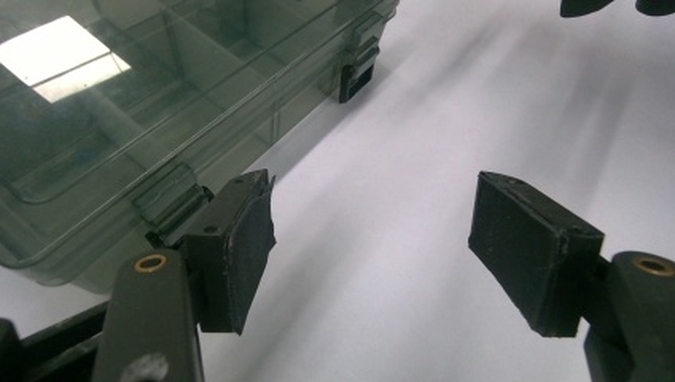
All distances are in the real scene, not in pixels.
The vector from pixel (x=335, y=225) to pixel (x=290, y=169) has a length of 1.4 inches.
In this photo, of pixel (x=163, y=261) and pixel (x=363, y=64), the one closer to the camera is pixel (x=163, y=261).
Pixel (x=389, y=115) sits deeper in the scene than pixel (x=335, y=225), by 1.5 inches.
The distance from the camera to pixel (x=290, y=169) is 6.7 inches.
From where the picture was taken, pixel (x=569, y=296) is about 2.8 inches away.
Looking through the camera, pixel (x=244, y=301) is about 3.1 inches away.
